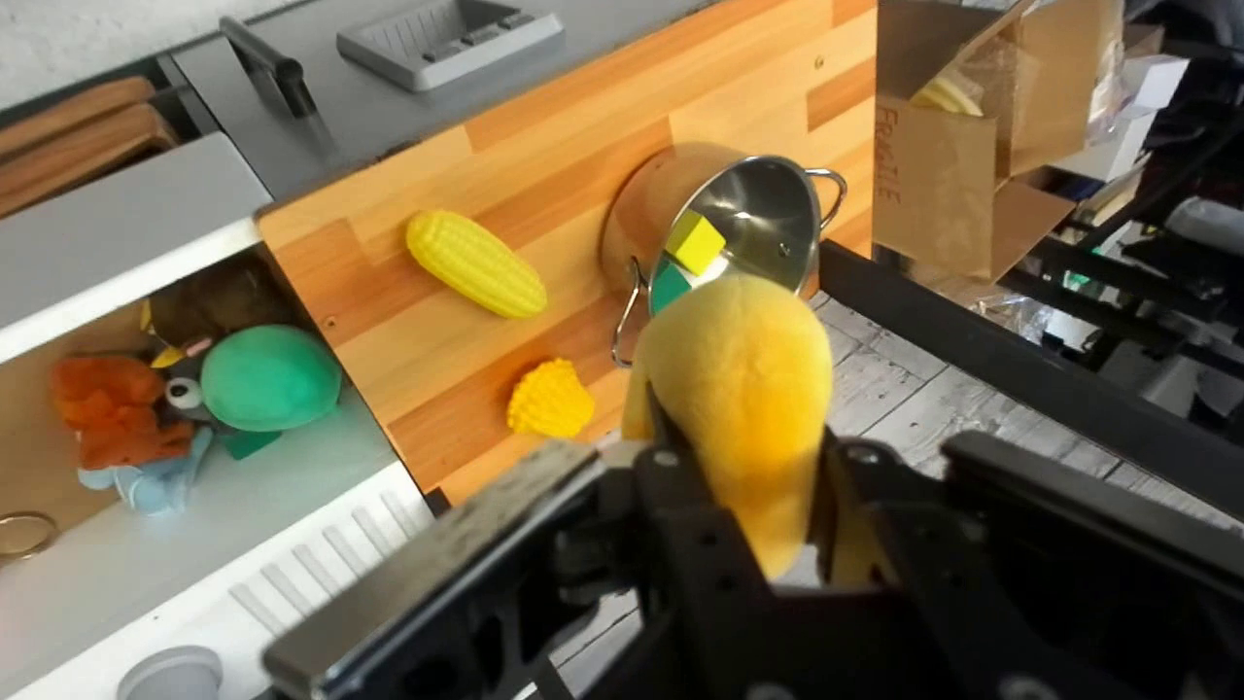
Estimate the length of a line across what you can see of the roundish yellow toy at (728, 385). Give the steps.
Real size ≈ 4.8 cm
Edges: (657, 316), (815, 468)
Size in the image = √((815 - 657)² + (468 - 316)²) = 219 px
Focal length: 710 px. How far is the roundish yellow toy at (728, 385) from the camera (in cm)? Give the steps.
Depth = focal length × real size / size in the image = 710 × 4.8 / 219 = 15.6 cm
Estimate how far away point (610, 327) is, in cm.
46.7
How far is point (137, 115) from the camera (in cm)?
54.4
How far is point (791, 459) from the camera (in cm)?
14.5
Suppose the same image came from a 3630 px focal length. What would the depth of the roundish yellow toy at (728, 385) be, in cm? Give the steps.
Depth = focal length × real size / size in the image = 3630 × 4.8 / 219 = 79.6 cm
